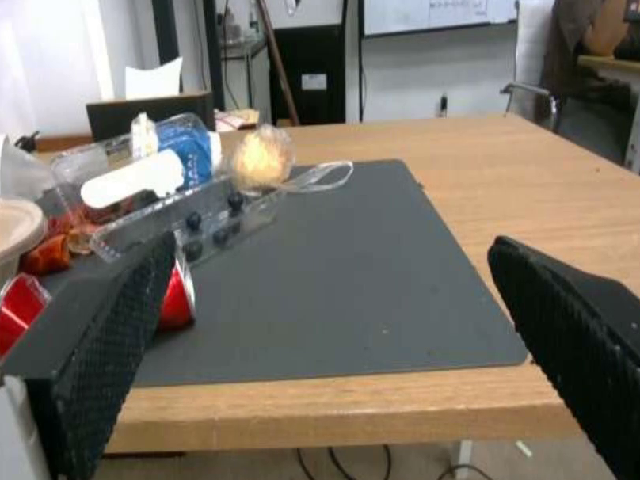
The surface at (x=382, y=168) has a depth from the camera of 582 mm.
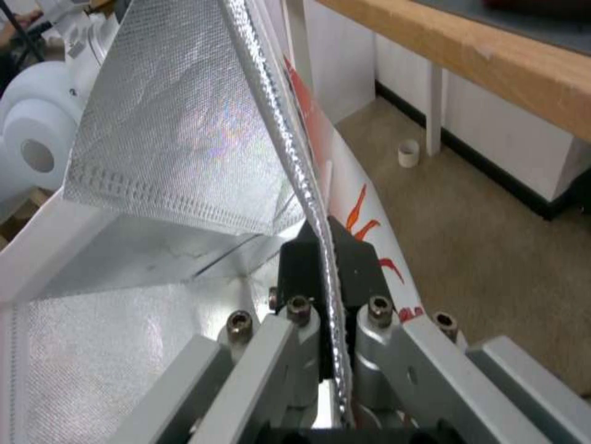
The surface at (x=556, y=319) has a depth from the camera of 770 mm.
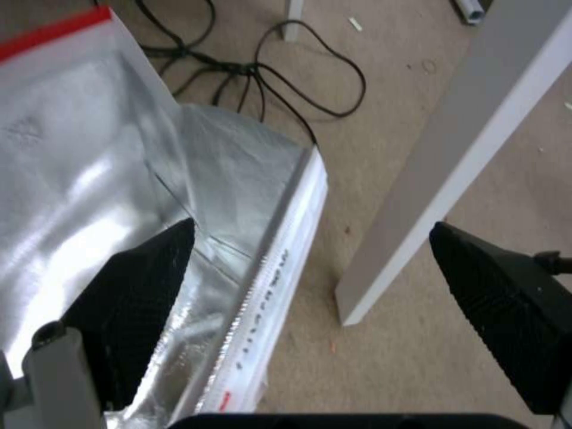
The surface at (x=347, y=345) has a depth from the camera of 428 mm.
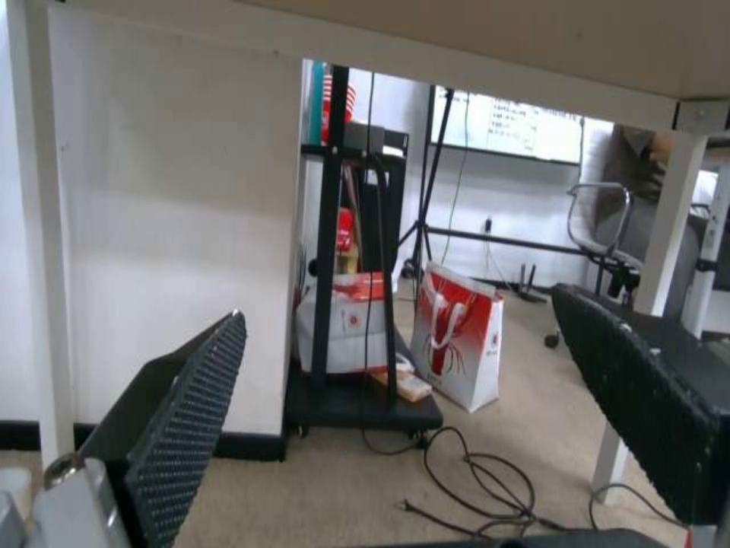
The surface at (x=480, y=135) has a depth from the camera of 2551 mm.
